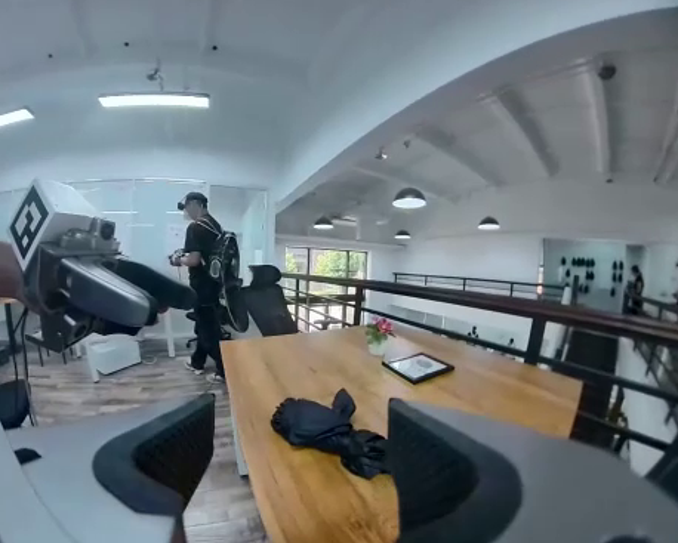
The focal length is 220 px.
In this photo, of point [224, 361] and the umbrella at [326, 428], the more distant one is point [224, 361].
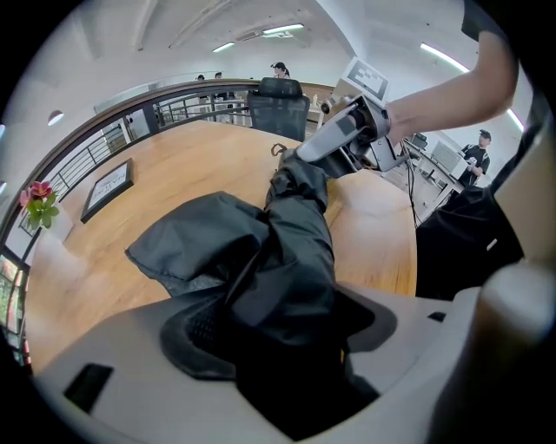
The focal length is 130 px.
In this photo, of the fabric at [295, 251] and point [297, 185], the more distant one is point [297, 185].
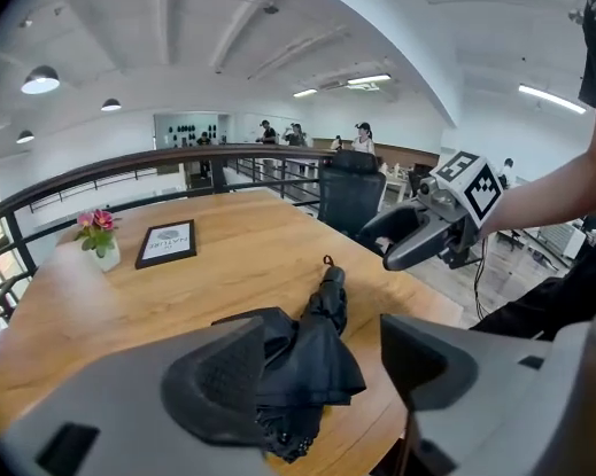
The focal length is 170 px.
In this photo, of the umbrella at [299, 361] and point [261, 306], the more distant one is point [261, 306].
